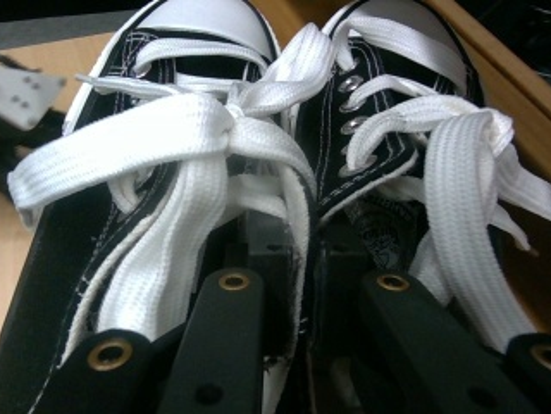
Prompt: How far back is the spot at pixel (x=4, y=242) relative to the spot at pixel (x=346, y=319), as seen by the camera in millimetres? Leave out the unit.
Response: 261

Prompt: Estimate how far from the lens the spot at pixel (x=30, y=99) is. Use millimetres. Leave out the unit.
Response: 286

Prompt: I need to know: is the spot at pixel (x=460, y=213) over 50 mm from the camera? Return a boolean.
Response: True

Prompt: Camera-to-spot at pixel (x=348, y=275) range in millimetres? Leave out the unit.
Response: 81

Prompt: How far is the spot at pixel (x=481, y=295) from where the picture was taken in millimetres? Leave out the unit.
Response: 81

